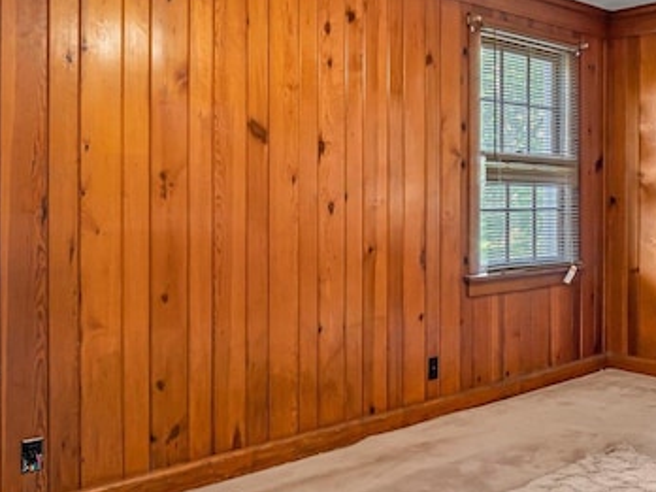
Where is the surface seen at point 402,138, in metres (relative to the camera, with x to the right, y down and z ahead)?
(0.38, -0.55, 3.75)

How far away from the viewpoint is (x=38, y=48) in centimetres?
267

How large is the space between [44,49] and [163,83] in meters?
0.45

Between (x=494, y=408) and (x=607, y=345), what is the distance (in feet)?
4.47

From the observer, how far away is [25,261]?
2.69 metres

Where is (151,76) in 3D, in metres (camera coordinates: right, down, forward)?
(-0.68, -0.66, 2.91)

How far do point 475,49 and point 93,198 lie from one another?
229 centimetres

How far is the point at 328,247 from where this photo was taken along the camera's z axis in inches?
137

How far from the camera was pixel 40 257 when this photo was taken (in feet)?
8.91

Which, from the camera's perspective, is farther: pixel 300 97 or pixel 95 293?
pixel 300 97

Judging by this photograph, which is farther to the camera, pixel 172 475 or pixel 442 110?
pixel 442 110

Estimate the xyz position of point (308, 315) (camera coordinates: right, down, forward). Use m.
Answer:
(-0.08, 0.31, 3.44)

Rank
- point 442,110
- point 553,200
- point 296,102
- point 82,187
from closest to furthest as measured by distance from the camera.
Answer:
point 82,187 < point 296,102 < point 442,110 < point 553,200

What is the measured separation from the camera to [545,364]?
4.61m

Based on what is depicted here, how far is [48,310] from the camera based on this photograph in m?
2.75

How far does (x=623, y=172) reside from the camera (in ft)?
16.0

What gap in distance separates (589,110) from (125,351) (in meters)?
3.40

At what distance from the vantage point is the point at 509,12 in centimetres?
423

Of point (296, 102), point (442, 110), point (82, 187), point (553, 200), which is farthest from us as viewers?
point (553, 200)

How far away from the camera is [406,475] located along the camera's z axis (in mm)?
3150

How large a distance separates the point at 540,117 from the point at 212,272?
2.46 meters

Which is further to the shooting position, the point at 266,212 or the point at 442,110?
the point at 442,110

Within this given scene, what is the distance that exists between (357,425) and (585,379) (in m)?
1.87
